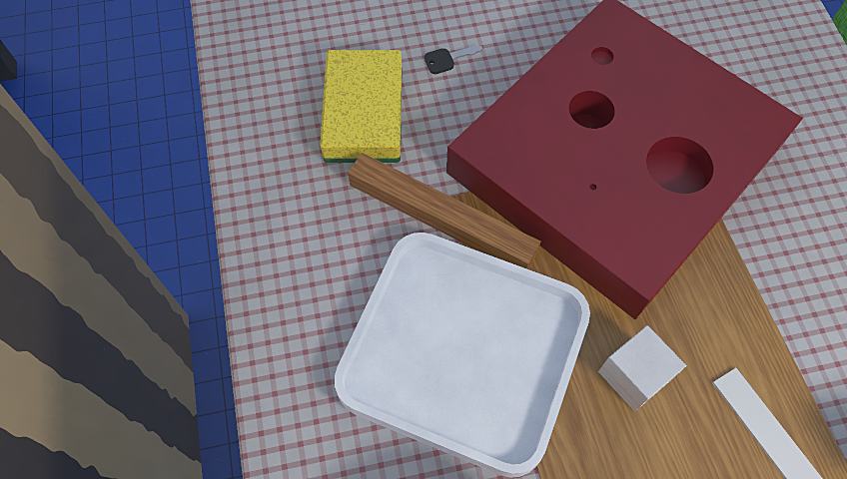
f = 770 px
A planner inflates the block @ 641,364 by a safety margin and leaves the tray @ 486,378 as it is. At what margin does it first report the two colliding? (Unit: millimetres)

About 18 mm.

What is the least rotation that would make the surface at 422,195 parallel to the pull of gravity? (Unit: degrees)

About 90°.

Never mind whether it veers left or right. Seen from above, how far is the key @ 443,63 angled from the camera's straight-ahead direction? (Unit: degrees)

About 70°.

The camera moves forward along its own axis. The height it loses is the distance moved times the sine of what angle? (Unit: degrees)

About 64°.

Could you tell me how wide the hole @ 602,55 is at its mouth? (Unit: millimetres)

About 18 mm.

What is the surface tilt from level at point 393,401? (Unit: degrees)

About 0°.

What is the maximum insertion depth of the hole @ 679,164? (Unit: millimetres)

About 20 mm.

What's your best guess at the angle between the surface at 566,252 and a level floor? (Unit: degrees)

About 90°.

